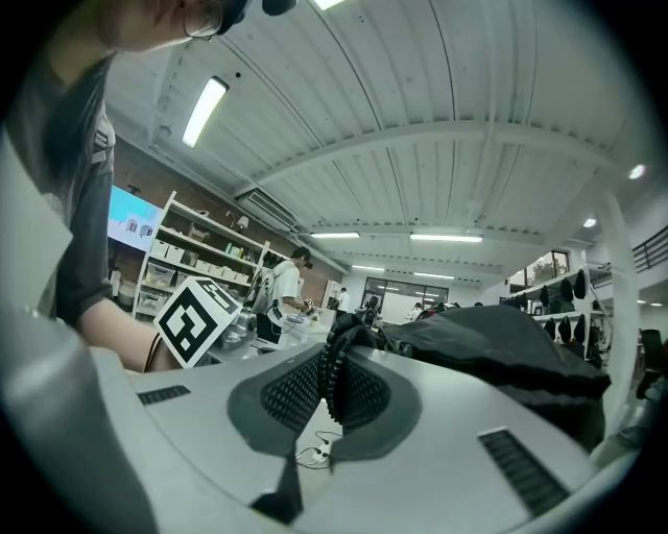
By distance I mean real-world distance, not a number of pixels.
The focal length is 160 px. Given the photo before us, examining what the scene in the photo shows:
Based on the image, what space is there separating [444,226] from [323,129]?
2.597 meters

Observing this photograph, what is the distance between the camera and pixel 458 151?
3.961 feet

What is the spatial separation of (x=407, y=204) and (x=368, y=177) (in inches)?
32.69

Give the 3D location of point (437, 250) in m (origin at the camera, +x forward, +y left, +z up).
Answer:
(3.545, -2.635, 0.329)

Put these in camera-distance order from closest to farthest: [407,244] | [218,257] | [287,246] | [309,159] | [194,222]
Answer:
[309,159] → [194,222] → [218,257] → [407,244] → [287,246]

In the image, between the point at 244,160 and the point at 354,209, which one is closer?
the point at 244,160

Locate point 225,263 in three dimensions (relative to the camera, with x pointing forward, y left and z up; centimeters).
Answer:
(304.6, 232.8, 1.1)

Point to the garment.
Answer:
[492,344]

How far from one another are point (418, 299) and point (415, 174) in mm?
4003

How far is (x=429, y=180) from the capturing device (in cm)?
176.6

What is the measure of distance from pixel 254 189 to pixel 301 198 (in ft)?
3.057

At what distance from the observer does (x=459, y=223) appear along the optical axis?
7.648ft

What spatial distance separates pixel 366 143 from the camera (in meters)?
1.338

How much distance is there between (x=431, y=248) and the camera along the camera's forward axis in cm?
354.5

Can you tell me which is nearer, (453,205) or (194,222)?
(453,205)

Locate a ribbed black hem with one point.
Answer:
[337,360]

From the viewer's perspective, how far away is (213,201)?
2.731 m

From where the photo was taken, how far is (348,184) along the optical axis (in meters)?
2.288

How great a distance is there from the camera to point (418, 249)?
3804 mm
